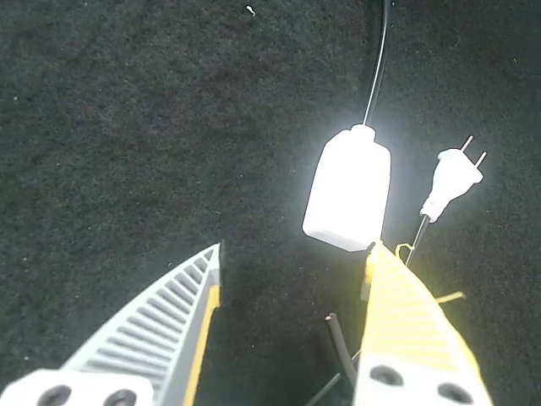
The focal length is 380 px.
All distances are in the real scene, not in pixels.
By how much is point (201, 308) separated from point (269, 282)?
0.062 metres

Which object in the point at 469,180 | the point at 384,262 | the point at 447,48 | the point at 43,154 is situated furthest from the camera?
the point at 447,48

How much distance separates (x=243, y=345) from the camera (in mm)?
153

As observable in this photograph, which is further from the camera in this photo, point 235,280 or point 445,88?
point 445,88

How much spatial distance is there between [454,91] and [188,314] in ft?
0.692

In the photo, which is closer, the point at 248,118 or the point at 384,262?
the point at 384,262

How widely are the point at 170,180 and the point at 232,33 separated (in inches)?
3.25

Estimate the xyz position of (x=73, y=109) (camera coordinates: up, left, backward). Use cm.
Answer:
(3.6, 7.5, -15.5)

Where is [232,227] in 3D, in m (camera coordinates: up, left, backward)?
(-0.012, 0.012, -0.164)

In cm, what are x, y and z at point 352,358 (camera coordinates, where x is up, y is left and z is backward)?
(-6.9, -4.0, -16.7)

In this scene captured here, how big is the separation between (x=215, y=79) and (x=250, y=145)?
3.6cm

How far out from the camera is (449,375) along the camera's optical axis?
7.7 centimetres

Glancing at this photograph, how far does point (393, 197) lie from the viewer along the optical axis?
19.6 centimetres

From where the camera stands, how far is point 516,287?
209mm

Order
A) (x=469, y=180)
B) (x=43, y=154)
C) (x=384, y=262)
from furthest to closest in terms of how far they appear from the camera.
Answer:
(x=469, y=180)
(x=43, y=154)
(x=384, y=262)

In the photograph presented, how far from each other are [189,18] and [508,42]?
219 millimetres

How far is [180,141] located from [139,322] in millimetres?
91

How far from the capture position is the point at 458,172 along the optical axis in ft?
0.673

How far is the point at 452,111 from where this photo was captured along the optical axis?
8.93 inches

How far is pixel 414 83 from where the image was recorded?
0.222 metres

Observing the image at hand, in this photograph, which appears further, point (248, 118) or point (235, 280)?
point (248, 118)

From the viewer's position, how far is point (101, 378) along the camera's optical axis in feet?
0.237

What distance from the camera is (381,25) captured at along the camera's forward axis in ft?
0.736
